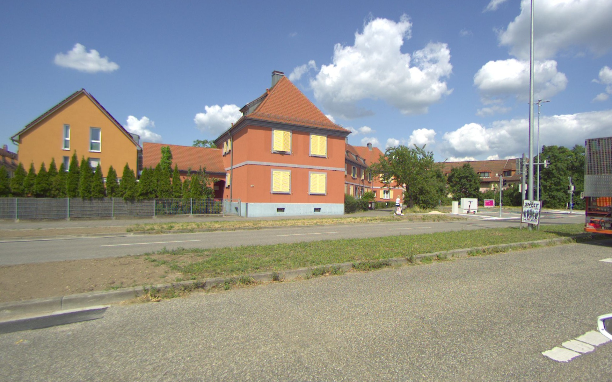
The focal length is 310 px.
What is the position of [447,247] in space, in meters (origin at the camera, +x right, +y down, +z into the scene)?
(3.44, 1.29, 7.78)

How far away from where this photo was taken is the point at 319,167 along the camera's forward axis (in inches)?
933

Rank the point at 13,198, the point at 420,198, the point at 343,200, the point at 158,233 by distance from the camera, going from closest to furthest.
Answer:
the point at 158,233 → the point at 13,198 → the point at 343,200 → the point at 420,198

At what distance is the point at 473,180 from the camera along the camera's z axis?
71.2 m

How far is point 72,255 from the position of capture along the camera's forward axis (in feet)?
25.7

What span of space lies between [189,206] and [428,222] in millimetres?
15249

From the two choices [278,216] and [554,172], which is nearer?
[278,216]

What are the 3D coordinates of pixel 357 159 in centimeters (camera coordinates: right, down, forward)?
(775, -512, 4967)

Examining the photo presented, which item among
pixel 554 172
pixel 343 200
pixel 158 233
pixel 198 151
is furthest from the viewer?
pixel 554 172

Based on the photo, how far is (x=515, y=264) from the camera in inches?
261

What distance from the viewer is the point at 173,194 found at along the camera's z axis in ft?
66.9

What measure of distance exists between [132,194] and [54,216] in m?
3.94

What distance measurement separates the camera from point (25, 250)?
8617 mm

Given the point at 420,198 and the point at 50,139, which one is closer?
the point at 50,139

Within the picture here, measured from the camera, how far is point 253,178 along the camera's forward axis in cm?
2121

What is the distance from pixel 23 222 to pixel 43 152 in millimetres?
16390

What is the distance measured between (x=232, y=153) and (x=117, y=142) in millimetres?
14678

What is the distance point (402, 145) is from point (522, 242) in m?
22.2

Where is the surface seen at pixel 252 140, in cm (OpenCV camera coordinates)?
(-377, -345, 2120)

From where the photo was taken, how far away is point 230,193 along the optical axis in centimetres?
2448

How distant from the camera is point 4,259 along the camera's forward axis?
7306 millimetres

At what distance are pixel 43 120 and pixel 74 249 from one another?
27.2m

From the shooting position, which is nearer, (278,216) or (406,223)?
(406,223)
